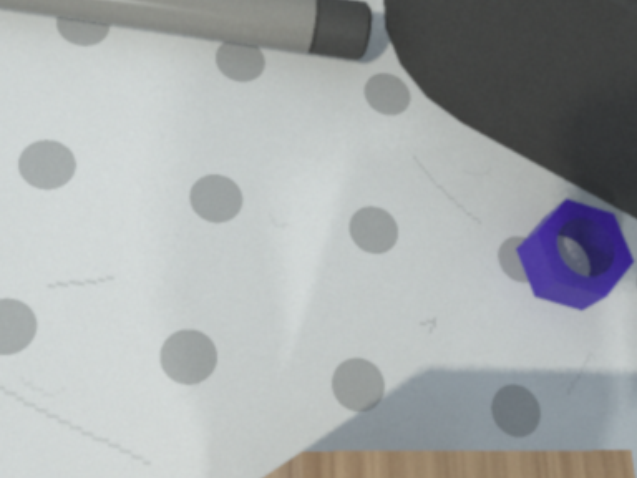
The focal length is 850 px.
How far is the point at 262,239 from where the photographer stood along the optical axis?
0.558 feet

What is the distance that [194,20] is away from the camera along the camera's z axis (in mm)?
175

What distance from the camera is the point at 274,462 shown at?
154 mm

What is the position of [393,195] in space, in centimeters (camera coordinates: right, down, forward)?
(1.6, -0.9, 18.0)

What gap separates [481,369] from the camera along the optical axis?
0.558 feet

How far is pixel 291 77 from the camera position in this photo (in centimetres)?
18.5

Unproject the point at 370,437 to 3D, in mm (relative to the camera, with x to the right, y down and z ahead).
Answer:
(10, 38, 160)

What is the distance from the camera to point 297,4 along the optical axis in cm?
17.7

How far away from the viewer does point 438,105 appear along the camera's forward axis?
0.191 meters

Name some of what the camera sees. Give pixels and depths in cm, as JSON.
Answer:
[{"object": "nut", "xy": [593, 243], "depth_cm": 18.2}]

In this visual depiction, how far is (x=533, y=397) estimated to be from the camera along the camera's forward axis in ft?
0.558
